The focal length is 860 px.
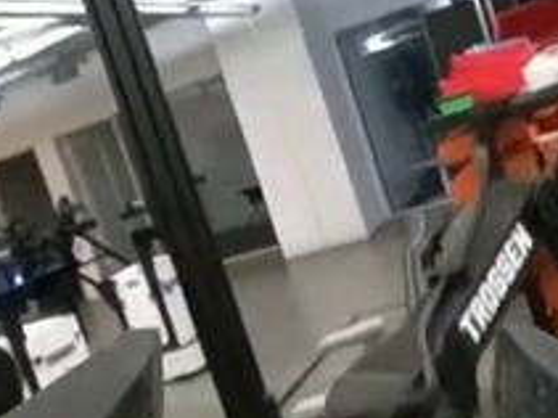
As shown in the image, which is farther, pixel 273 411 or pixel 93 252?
pixel 93 252

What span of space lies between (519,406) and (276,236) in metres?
5.675

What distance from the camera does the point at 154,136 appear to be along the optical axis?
0.760 metres

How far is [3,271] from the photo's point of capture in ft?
15.046

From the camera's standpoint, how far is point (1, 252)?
463.1cm

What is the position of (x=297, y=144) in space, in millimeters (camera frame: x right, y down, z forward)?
(113, -427, 5675)

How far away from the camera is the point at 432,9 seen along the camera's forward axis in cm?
537.2

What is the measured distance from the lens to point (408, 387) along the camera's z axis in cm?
46.9

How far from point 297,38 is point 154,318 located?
2068 millimetres

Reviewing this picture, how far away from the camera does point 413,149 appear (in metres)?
5.539

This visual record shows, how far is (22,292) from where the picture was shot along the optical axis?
4.575m

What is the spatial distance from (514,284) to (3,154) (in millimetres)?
4987

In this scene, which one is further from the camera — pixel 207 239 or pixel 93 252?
pixel 93 252

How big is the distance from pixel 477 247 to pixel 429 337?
0.262ft

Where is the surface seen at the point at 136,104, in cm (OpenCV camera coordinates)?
(-12.8, -9.3, 75.7)

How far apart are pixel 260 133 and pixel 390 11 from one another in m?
1.153

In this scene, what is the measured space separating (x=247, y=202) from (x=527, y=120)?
344.1cm

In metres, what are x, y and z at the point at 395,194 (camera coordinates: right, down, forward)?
(0.751, -0.093, 5.623)

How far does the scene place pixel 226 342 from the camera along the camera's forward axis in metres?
0.783

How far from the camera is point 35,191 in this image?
5.168 meters
